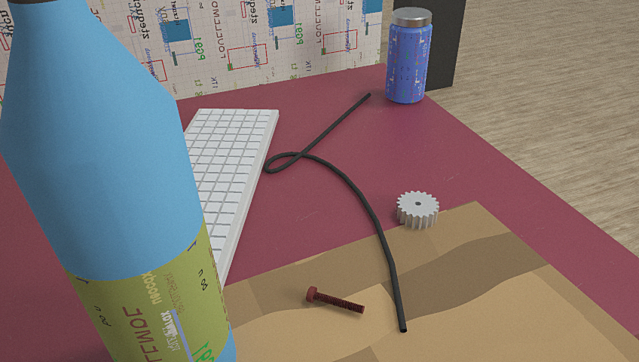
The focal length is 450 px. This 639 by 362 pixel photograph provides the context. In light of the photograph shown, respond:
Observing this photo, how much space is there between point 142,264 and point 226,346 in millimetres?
131

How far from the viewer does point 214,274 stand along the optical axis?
0.311 meters

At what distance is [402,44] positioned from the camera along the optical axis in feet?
2.215

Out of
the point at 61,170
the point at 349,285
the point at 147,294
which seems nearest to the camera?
the point at 61,170

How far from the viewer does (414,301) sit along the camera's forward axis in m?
0.419

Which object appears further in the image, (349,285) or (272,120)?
(272,120)

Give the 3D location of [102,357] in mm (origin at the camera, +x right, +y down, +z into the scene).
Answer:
(-187, 152, 383)

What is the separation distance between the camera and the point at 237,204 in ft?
1.694

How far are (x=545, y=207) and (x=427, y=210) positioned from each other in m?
0.149

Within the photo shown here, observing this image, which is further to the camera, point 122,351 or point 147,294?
point 122,351

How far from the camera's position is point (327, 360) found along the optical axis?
1.227 feet

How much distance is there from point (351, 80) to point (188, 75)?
29.5cm

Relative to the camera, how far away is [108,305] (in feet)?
0.857

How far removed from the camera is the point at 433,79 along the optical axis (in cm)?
247.8

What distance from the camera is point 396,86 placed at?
71.8cm

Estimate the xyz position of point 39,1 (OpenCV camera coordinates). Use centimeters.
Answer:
(-11.8, -7.5, 18.7)

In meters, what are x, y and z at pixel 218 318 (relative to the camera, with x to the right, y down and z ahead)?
(-0.074, 0.100, 0.323)

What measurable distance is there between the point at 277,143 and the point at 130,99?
0.440m

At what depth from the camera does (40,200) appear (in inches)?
8.54

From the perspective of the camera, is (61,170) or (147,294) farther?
(147,294)

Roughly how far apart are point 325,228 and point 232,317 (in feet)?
0.482

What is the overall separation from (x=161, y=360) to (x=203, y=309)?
0.043 metres

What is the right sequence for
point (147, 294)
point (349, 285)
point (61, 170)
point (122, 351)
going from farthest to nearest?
point (349, 285) → point (122, 351) → point (147, 294) → point (61, 170)
